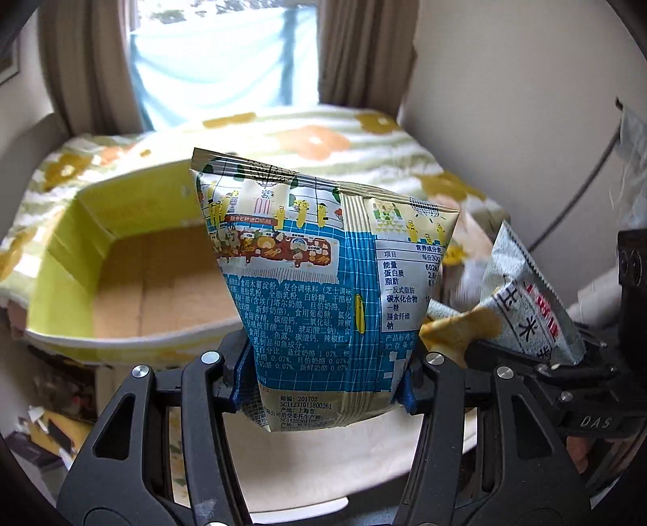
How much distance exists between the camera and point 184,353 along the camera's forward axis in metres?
0.18

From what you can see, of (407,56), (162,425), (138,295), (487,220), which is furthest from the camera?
(407,56)

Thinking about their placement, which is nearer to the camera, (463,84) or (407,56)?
(463,84)

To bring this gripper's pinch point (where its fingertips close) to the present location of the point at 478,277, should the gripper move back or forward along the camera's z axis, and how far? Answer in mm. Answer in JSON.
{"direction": "forward", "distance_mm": 159}

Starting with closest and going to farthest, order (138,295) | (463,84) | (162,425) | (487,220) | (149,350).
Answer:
(162,425)
(149,350)
(138,295)
(487,220)
(463,84)

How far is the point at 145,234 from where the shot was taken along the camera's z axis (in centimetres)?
36.5

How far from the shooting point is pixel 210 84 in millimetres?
1054

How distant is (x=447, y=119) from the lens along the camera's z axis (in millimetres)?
1005

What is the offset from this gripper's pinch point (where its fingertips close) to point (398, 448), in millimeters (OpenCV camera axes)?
(93, 210, 90)

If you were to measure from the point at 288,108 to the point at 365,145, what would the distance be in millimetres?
498

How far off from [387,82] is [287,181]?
1534 mm

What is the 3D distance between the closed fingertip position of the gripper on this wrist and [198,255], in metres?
0.30

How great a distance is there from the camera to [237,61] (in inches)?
39.81

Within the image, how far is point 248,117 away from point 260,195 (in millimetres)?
1208

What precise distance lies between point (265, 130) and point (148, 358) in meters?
1.04

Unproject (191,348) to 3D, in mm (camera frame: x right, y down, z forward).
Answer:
(-114, 86, 181)

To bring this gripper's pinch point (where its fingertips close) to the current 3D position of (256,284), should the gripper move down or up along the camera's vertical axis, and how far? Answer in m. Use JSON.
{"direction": "up", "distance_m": 0.024}

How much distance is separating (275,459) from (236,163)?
0.30m

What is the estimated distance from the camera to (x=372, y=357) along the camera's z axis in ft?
0.24

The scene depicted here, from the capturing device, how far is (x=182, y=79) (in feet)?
3.18

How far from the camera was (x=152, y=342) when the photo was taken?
0.558 ft

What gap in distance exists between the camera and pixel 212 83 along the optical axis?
105.7 centimetres

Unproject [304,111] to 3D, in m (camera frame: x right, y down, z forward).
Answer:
(-0.097, -0.715, 1.158)

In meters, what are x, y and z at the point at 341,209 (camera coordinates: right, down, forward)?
(0.007, -0.014, 0.088)

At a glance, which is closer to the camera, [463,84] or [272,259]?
[272,259]

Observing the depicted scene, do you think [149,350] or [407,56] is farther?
[407,56]

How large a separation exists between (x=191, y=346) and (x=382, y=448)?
0.24 m
